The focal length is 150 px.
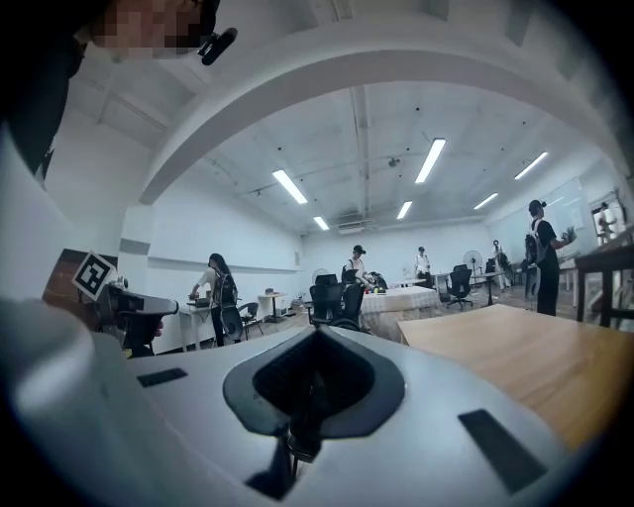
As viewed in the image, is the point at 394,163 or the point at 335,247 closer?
the point at 394,163

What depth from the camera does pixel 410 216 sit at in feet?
17.033

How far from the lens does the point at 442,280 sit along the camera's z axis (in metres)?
4.466

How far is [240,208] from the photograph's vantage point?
3344 millimetres

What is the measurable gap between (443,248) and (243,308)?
670.3 centimetres

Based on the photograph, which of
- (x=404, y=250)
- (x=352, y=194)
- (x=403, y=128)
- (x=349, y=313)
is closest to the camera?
(x=349, y=313)

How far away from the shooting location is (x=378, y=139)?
2405mm

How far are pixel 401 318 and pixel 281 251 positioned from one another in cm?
400.7

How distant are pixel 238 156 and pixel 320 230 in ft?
13.420

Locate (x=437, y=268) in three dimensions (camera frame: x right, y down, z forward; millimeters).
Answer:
(4354, 557, 4700)

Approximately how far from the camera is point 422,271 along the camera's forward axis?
3965 mm

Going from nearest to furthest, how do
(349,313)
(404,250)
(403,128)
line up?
(349,313), (403,128), (404,250)

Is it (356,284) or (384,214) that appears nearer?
(356,284)

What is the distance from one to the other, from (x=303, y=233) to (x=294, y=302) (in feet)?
9.227

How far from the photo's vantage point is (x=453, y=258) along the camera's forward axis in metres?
4.528

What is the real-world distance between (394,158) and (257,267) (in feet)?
12.826

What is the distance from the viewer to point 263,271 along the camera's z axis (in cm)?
402.3

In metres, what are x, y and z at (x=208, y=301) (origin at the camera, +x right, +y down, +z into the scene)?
(-1.695, 0.732, 1.941)

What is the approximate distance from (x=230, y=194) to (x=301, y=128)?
84.64 inches

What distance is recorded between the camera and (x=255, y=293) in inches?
142.72

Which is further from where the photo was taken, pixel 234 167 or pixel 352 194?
pixel 352 194

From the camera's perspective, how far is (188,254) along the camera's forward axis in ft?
6.866

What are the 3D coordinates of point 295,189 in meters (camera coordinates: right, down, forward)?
(-0.464, -1.266, 2.809)
